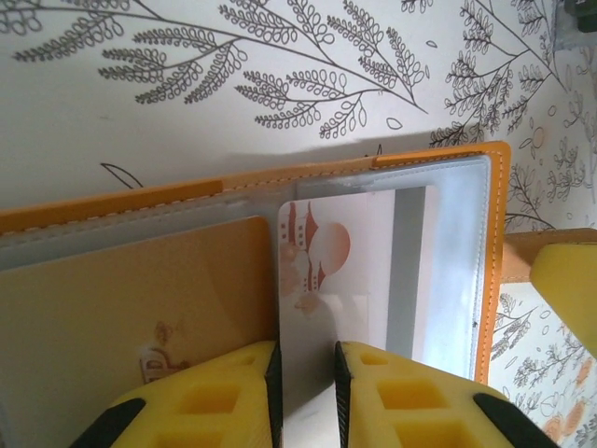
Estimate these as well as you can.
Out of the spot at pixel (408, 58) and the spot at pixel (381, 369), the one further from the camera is the spot at pixel (408, 58).
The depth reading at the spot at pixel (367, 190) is 9.4 centimetres.
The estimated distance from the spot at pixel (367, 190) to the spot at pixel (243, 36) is 4.7 centimetres.
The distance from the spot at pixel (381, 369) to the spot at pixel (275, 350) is 2.4 centimetres.
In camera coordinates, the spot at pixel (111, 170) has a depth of 7.1 centimetres.
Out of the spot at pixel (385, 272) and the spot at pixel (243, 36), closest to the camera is the spot at pixel (243, 36).
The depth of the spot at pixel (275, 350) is 8.3 centimetres.
